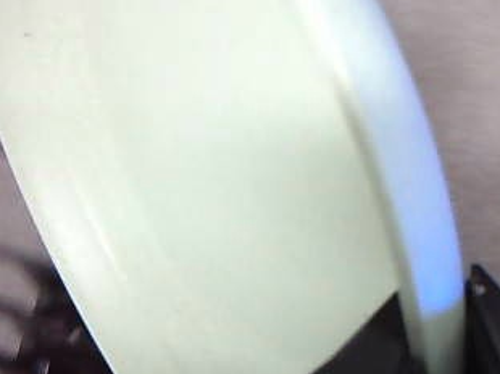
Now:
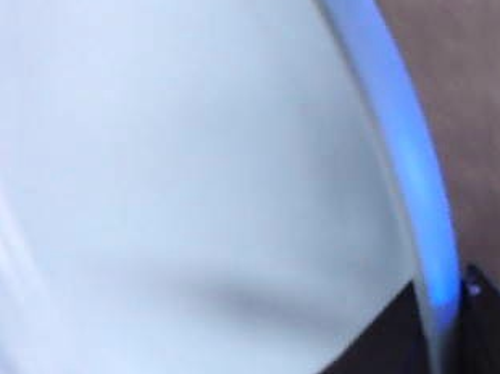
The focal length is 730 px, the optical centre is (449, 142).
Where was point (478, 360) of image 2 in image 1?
on the gripper
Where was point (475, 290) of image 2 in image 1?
on the gripper
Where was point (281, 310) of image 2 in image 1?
out of view
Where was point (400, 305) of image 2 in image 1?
on the gripper
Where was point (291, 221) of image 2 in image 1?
hidden
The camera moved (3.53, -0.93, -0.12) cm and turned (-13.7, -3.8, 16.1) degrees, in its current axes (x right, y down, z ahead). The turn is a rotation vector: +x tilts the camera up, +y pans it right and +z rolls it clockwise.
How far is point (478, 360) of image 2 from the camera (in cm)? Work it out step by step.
Match in image 1: it moves with the camera, so can't triangulate
Estimated depth ≈ 9.8 cm
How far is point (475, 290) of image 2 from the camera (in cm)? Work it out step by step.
Match in image 1: it moves with the camera, so can't triangulate
Estimated depth ≈ 11.7 cm
